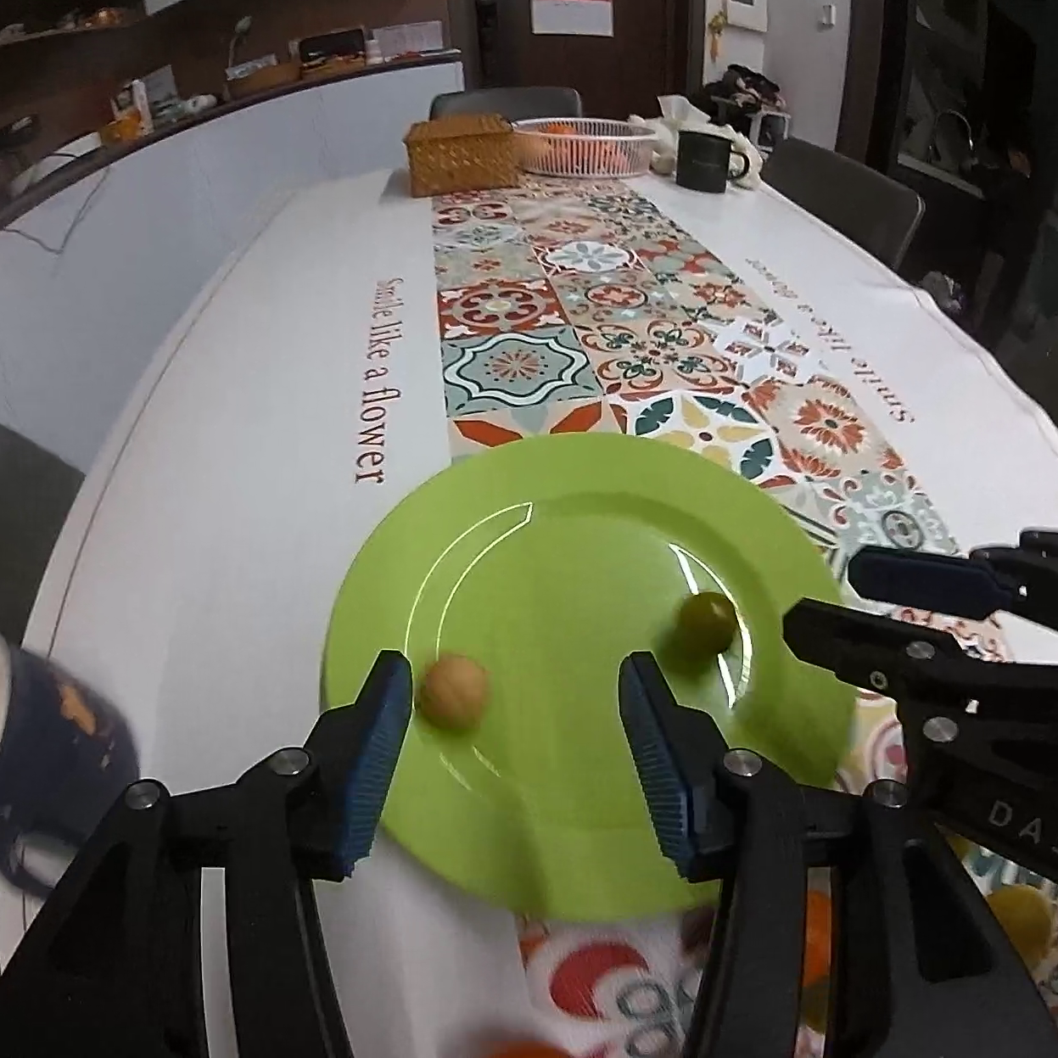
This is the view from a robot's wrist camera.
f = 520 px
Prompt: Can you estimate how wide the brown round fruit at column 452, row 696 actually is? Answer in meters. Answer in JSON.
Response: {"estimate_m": 0.025}

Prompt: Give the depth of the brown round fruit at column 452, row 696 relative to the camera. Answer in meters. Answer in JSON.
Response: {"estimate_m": 0.180}

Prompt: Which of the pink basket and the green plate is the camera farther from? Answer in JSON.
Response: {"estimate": "pink basket"}

